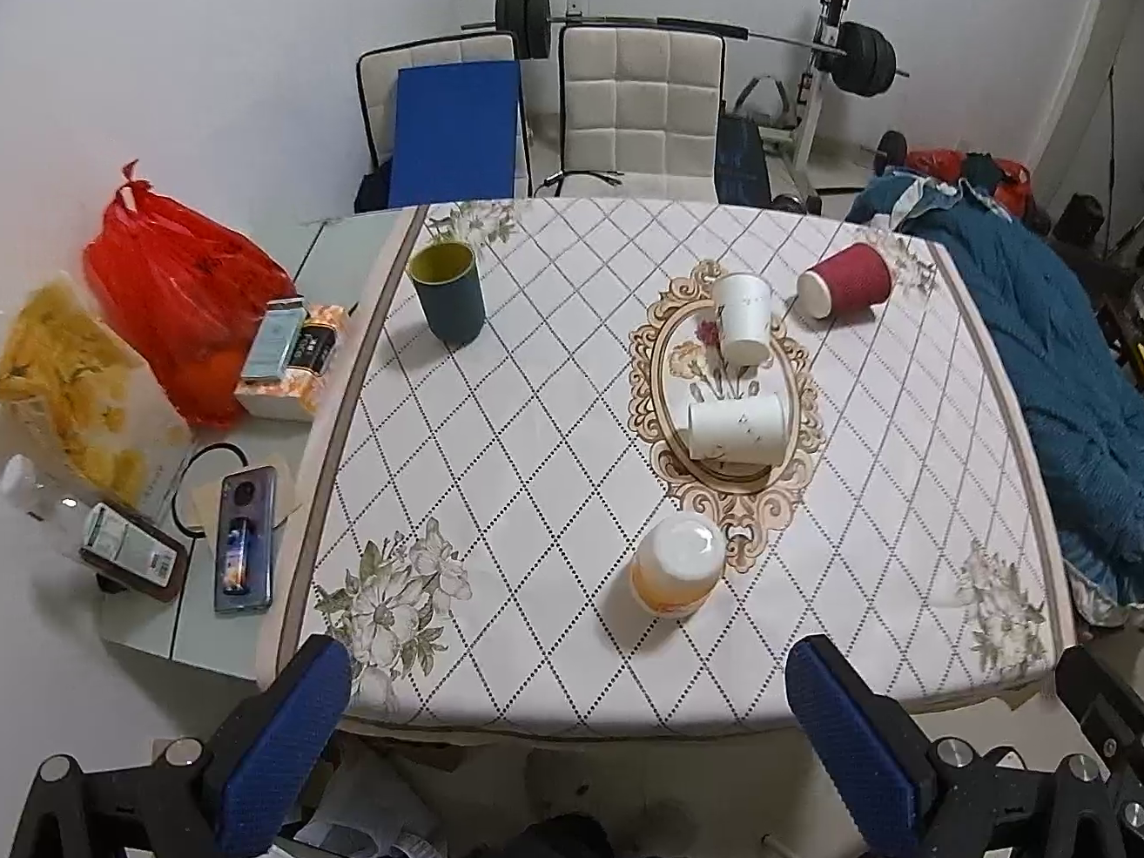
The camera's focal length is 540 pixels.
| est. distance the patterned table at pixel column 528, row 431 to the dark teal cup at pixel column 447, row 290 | 168 millimetres. |
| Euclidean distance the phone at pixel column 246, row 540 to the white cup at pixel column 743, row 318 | 569 millimetres. |
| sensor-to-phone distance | 478 millimetres. |
